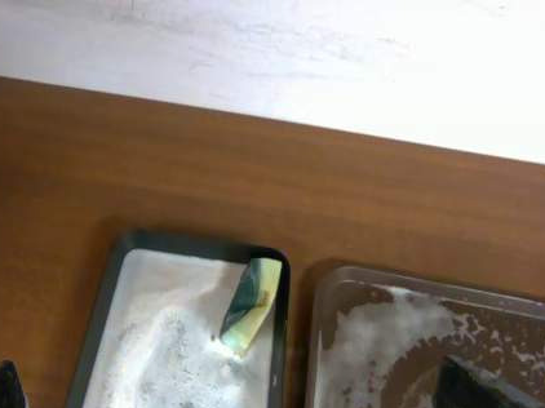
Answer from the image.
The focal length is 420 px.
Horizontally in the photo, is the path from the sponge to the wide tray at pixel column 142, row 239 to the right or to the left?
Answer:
Left
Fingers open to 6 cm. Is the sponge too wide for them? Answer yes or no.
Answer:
No
